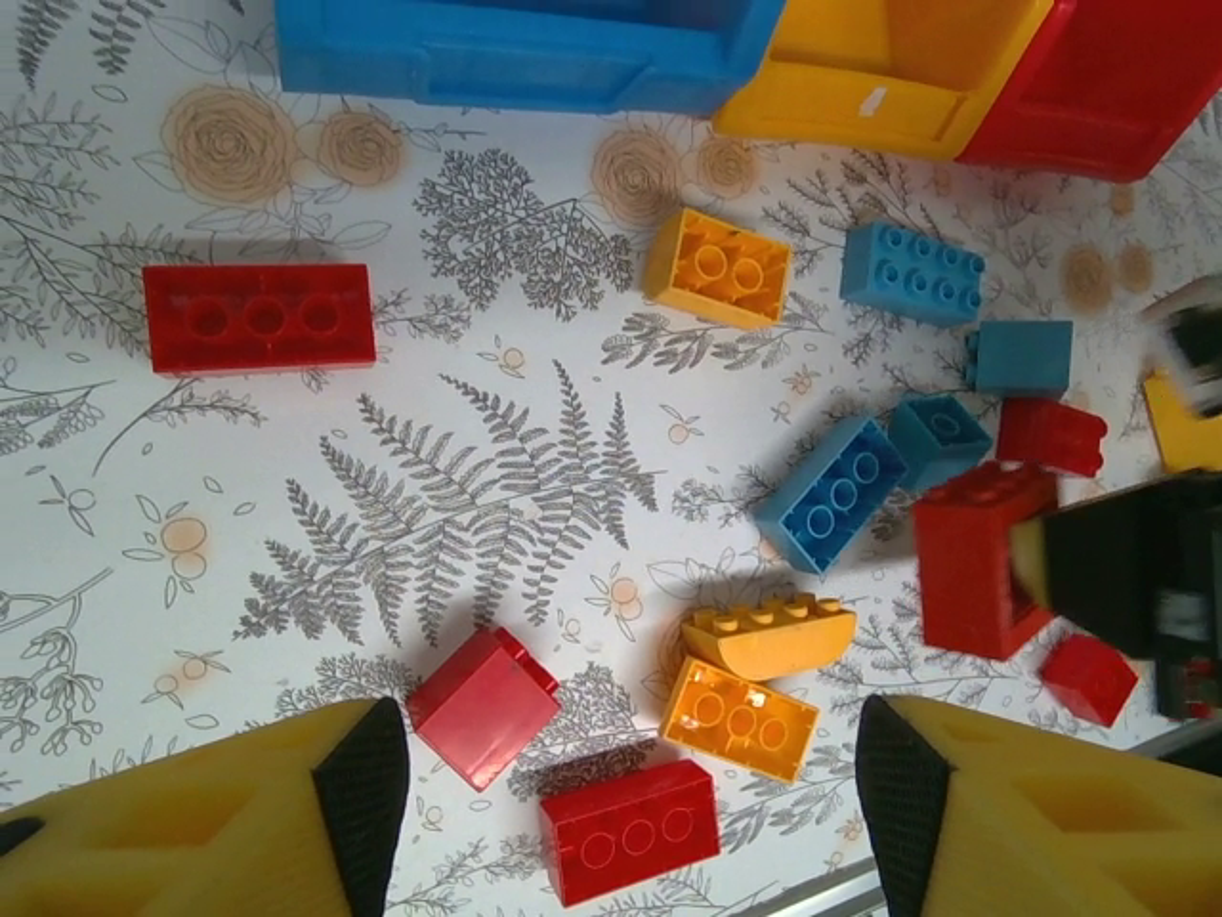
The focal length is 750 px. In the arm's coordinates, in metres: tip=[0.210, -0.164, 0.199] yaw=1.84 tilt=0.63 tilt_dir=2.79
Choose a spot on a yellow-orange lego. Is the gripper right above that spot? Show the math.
Yellow-orange lego: pixel (711, 268)
Spot straight below the gripper: (424, 580)
Gap right in the image ≈ 0.103 m
Gap up in the image ≈ 0.116 m
Image right, in the arm's axes = (cos(yaw), sin(yaw)) = (cos(1.84), sin(1.84)) = (-0.266, 0.964)
Image up, in the arm's axes = (-sin(yaw), cos(yaw)) = (-0.964, -0.266)
Move = gap right × image right + gap up × image up = 0.103 × (-0.266, 0.964) + 0.116 × (-0.964, -0.266) = (-0.139, 0.068) m
Goal = tip + move = (0.210, -0.164) + (-0.139, 0.068) = (0.071, -0.096) m
Length of the move = √((-0.139)² + 0.068²) = 0.155 m
Lined up (within 0.02 m)? 0.155 ≥ 0.02, so no
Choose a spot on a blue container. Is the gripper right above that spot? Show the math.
Blue container: pixel (548, 56)
Spot straight below the gripper: (424, 580)
Gap right in the image ≈ 0.030 m
Gap up in the image ≈ 0.167 m
Image right, in the arm's axes = (cos(yaw), sin(yaw)) = (cos(1.84), sin(1.84)) = (-0.266, 0.964)
Image up, in the arm's axes = (-sin(yaw), cos(yaw)) = (-0.964, -0.266)
Move = gap right × image right + gap up × image up = 0.030 × (-0.266, 0.964) + 0.167 × (-0.964, -0.266) = (-0.169, -0.016) m
Goal = tip + move = (0.210, -0.164) + (-0.169, -0.016) = (0.041, -0.180) m
Length of the move = √((-0.169)² + (-0.016)²) = 0.170 m
Lined up (within 0.02 m)? 0.170 ≥ 0.02, so no
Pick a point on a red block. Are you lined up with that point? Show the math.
Red block: pixel (631, 830)
Spot straight below the gripper: (424, 580)
Gap right in the image ≈ 0.070 m
Gap up in the image ≈ -0.092 m
Image right, in the arm's axes = (cos(yaw), sin(yaw)) = (cos(1.84), sin(1.84)) = (-0.266, 0.964)
Image up, in the arm's axes = (-sin(yaw), cos(yaw)) = (-0.964, -0.266)
Move = gap right × image right + gap up × image up = 0.070 × (-0.266, 0.964) + (-0.092) × (-0.964, -0.266) = (0.070, 0.092) m
Goal = tip + move = (0.210, -0.164) + (0.070, 0.092) = (0.280, -0.072) m
Length of the move = √(0.070² + 0.092²) = 0.116 m
Lined up (within 0.02 m)? 0.116 ≥ 0.02, so no
